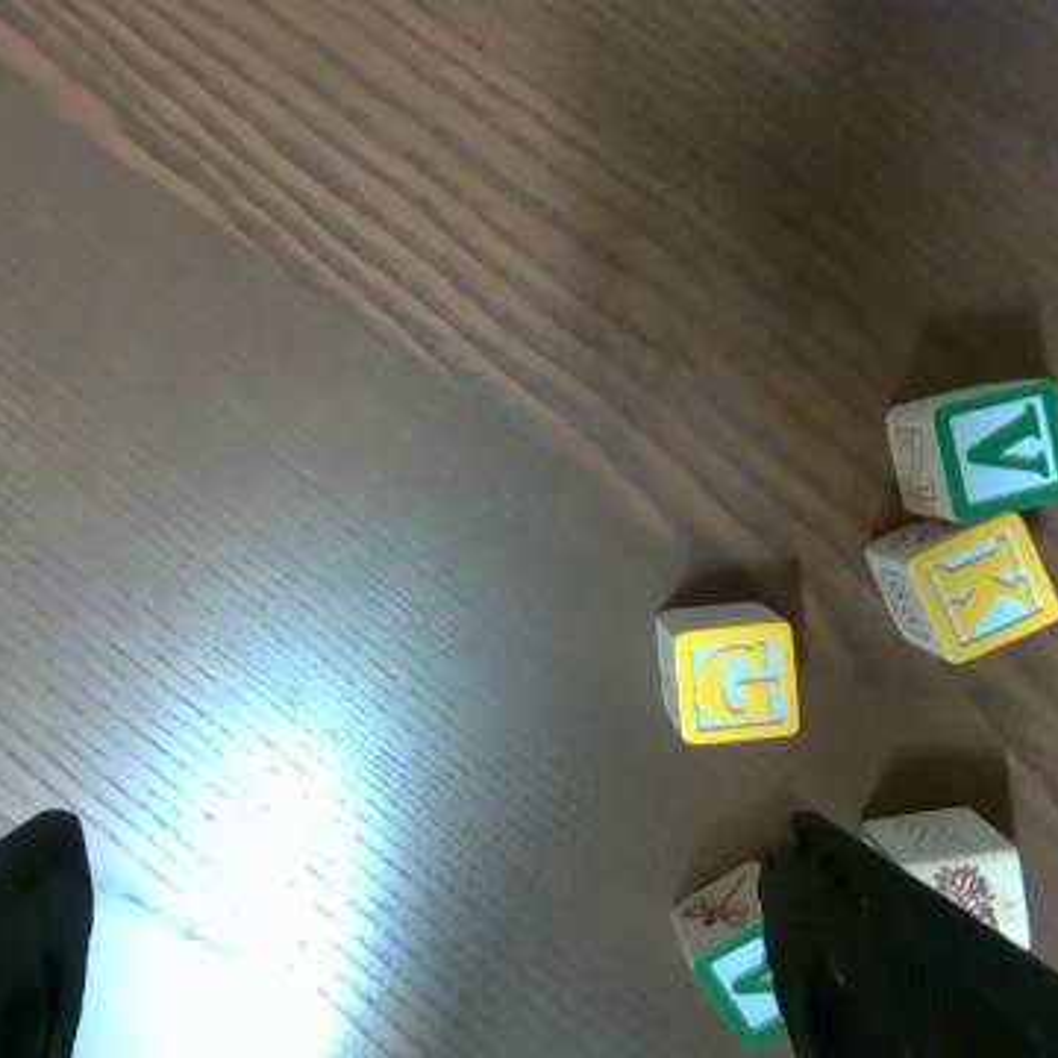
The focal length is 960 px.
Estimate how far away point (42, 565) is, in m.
0.288
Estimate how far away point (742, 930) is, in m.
0.254
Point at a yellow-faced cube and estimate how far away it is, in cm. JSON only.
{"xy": [962, 577], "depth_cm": 23.7}
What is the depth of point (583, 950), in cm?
28.6
